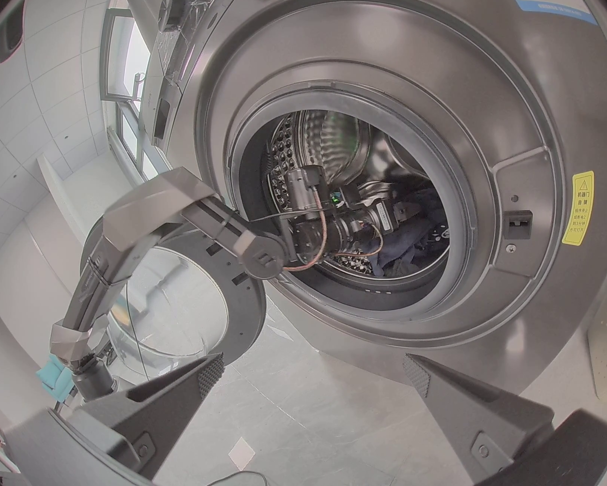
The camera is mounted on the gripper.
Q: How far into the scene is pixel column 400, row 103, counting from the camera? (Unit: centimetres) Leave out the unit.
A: 10.3
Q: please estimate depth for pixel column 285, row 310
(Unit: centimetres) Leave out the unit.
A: 49.3
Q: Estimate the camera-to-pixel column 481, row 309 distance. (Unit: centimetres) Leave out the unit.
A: 14.9
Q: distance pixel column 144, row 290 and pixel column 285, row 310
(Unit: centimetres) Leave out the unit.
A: 34.1
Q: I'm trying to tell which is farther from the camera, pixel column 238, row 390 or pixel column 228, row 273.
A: pixel column 238, row 390
